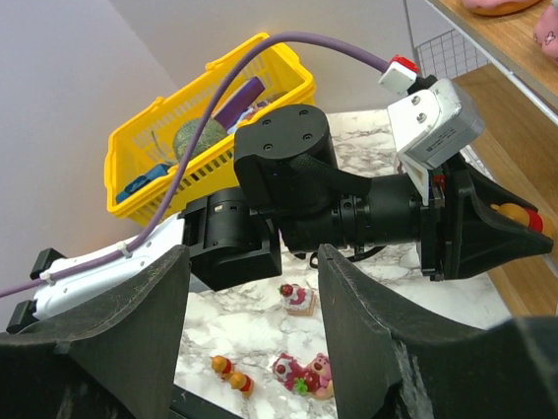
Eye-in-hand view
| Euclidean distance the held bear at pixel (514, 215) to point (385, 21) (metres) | 0.576 |
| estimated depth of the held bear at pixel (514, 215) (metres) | 0.313 |
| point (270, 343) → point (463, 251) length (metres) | 0.453 |
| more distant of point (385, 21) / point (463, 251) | point (385, 21) |
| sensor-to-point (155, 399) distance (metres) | 0.102 |
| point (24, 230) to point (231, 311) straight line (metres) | 0.487 |
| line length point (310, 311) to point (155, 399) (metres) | 0.586 |
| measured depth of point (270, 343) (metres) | 0.672 |
